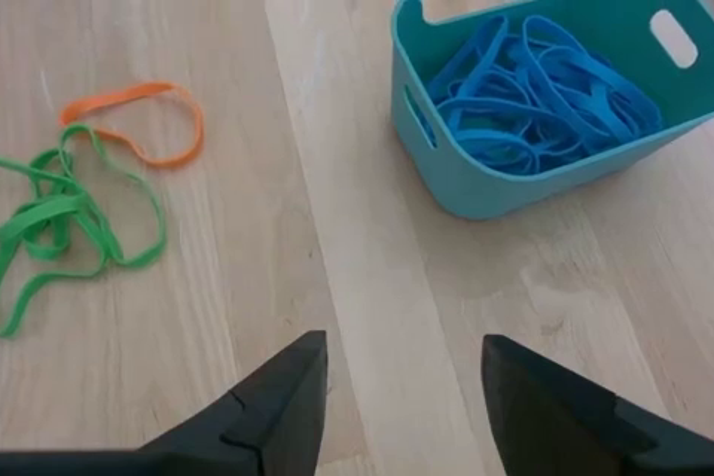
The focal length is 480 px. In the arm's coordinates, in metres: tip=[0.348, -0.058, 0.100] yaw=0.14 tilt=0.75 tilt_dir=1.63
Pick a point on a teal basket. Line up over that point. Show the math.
Teal basket: at (696, 89)
Going straight down, the gripper lands at: (369, 405)
Error right in the image: about 0.158 m
Error up in the image: about 0.148 m
Image right, in the arm's axes = (cos(yaw), sin(yaw)) = (cos(0.14), sin(0.14)) = (0.990, 0.140)
Image up, in the arm's axes = (-sin(yaw), cos(yaw)) = (-0.140, 0.990)
Move = error right * image right + error up * image up = 0.158 * (0.990, 0.140) + 0.148 * (-0.140, 0.990) = (0.136, 0.169) m
New position = tip + move = (0.348, -0.058) + (0.136, 0.169) = (0.484, 0.111) m
Length of the move = sqrt(0.136^2 + 0.169^2) = 0.217 m
Lined up already (within 0.02 m)? 0.217 >= 0.02, so no
